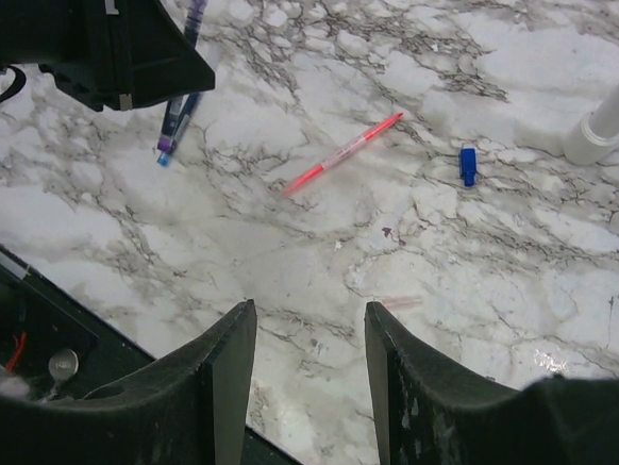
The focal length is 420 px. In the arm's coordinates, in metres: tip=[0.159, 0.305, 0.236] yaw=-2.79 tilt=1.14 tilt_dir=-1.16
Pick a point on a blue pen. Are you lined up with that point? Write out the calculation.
Blue pen: at (193, 21)
Spot straight below the gripper: (357, 346)
Offset right in the image: about -0.090 m
Offset up in the image: about 0.204 m
Image right, in the arm's axes = (cos(yaw), sin(yaw)) = (cos(-2.79), sin(-2.79)) = (-0.939, -0.344)
Image up, in the arm's axes = (-sin(yaw), cos(yaw)) = (0.344, -0.939)
Move = offset right * image right + offset up * image up = -0.090 * (-0.939, -0.344) + 0.204 * (0.344, -0.939) = (0.155, -0.161) m
Target = tip + move = (0.159, 0.305) + (0.155, -0.161) = (0.314, 0.144) m
Length of the move = sqrt(0.155^2 + (-0.161)^2) = 0.223 m
Lined up (within 0.02 m)? 0.223 >= 0.02, so no
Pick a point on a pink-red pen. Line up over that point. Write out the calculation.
Pink-red pen: at (354, 146)
Spot straight below the gripper: (357, 346)
Offset right in the image: about 0.004 m
Offset up in the image: about 0.186 m
Image right, in the arm's axes = (cos(yaw), sin(yaw)) = (cos(-2.79), sin(-2.79)) = (-0.939, -0.344)
Image up, in the arm's axes = (-sin(yaw), cos(yaw)) = (0.344, -0.939)
Move = offset right * image right + offset up * image up = 0.004 * (-0.939, -0.344) + 0.186 * (0.344, -0.939) = (0.060, -0.176) m
Target = tip + move = (0.159, 0.305) + (0.060, -0.176) = (0.219, 0.129) m
Length of the move = sqrt(0.060^2 + (-0.176)^2) = 0.186 m
Lined up before the move (within 0.02 m)? 0.186 >= 0.02, so no
